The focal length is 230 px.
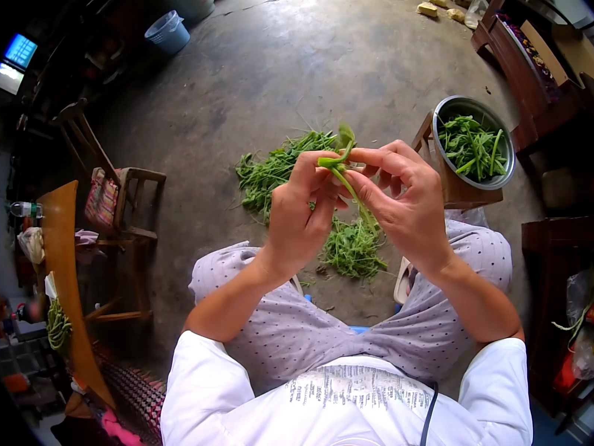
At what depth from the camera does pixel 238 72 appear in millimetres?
962

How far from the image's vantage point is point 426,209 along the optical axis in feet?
0.539

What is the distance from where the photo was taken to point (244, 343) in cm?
36.7

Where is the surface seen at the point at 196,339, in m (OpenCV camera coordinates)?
(-0.147, 0.166, 0.276)

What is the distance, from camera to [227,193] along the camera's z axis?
93.6cm

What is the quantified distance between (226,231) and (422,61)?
1232 mm

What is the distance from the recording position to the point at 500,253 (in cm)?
23.3

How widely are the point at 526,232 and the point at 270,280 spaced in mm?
1065

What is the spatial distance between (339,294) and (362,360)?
1.357 ft

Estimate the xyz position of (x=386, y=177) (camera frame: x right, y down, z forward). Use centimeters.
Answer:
(9.1, -4.6, 21.7)

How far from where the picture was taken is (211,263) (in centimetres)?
37.7

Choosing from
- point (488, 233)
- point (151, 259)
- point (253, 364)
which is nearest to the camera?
point (488, 233)

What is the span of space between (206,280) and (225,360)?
14.1cm

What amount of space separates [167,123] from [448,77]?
1.465m

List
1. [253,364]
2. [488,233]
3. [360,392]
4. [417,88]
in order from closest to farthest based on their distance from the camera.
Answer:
1. [360,392]
2. [488,233]
3. [253,364]
4. [417,88]

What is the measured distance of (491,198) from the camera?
45.8cm

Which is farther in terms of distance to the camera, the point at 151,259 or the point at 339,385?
the point at 151,259

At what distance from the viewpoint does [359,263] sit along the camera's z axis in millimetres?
774

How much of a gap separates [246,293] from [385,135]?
781mm

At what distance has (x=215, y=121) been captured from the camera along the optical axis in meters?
0.956

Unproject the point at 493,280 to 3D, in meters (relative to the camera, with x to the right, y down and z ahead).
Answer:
(0.282, 0.084, 0.231)

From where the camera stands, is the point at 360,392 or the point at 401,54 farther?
the point at 401,54
